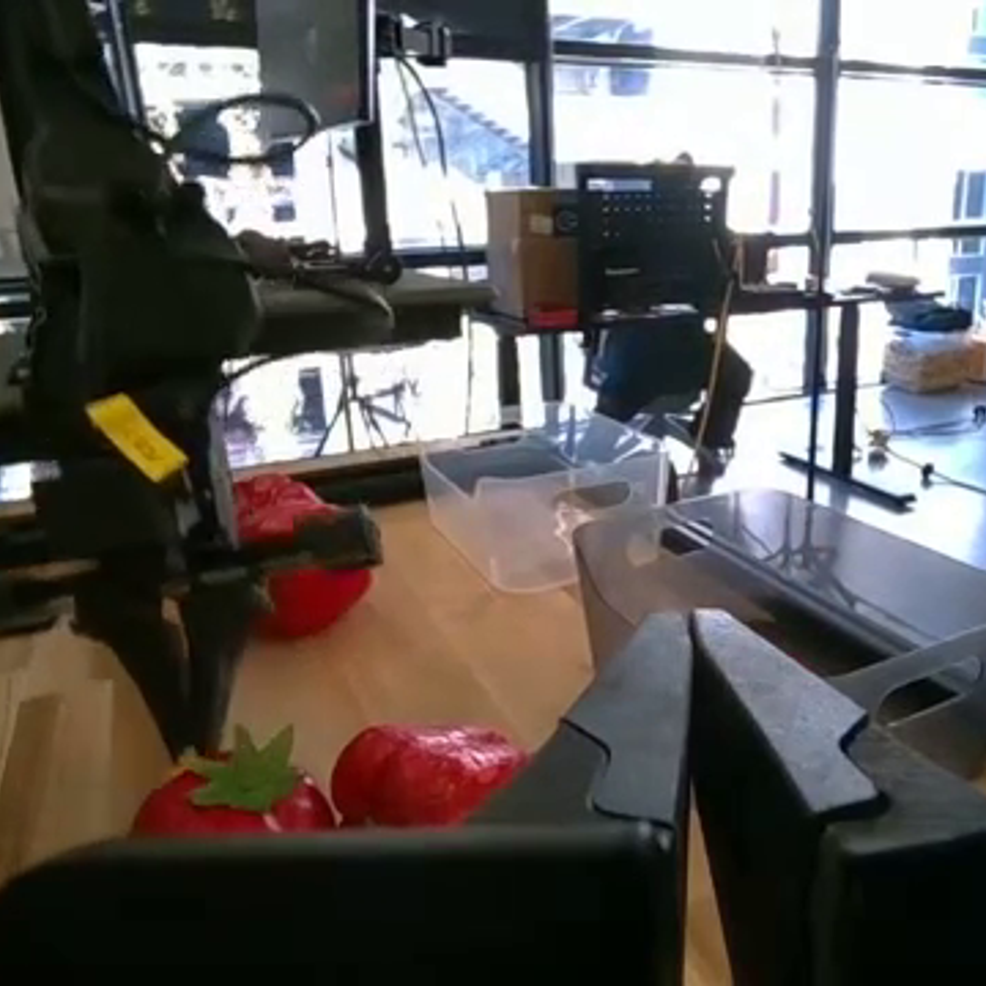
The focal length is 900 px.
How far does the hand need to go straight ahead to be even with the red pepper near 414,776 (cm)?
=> Around 15.5 cm to go.
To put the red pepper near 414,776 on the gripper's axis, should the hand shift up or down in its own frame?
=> You'd move down.
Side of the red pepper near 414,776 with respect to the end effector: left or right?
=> Easy: left.
